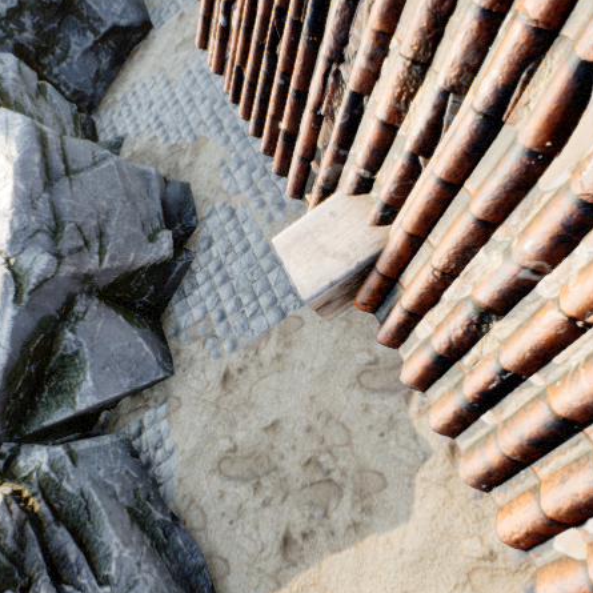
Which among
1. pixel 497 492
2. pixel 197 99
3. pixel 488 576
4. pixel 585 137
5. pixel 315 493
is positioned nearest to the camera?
pixel 585 137

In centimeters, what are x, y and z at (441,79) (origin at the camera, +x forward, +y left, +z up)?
(130, -45, 67)

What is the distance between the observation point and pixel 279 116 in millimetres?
2227

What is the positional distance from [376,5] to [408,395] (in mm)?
3771

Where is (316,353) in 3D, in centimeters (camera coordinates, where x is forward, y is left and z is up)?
(512, -24, -68)

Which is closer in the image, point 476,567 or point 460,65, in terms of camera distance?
point 460,65

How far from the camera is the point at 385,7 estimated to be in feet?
4.83

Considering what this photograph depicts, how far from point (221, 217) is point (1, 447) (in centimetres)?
422

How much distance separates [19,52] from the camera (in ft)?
27.5

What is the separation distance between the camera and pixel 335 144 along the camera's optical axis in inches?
72.7

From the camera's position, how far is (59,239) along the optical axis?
17.0 feet

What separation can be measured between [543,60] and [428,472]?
12.9 ft

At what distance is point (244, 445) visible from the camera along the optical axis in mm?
5125

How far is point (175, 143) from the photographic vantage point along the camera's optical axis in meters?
7.72

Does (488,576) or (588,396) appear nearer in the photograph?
(588,396)

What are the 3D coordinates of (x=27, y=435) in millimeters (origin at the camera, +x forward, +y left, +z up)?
(5380, 3399, -1742)

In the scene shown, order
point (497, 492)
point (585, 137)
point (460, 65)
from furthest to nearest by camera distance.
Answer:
1. point (497, 492)
2. point (460, 65)
3. point (585, 137)

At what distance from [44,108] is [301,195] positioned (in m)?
7.46

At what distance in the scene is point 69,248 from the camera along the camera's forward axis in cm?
519

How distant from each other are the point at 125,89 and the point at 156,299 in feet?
18.4

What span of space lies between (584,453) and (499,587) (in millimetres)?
3408

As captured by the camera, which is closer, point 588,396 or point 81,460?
point 588,396

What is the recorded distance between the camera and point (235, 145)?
22.9 ft
